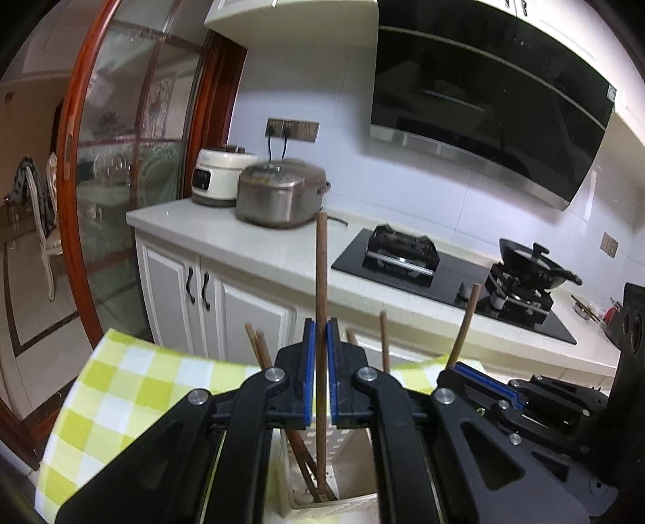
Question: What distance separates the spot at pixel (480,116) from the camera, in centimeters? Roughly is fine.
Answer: 60 cm

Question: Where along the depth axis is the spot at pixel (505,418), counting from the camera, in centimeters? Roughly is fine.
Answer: 8 cm

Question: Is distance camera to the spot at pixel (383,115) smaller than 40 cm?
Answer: nope

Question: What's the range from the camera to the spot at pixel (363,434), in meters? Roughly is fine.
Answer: 0.18 m

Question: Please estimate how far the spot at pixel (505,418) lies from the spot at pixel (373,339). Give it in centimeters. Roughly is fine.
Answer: 49 cm

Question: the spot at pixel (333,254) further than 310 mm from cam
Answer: yep

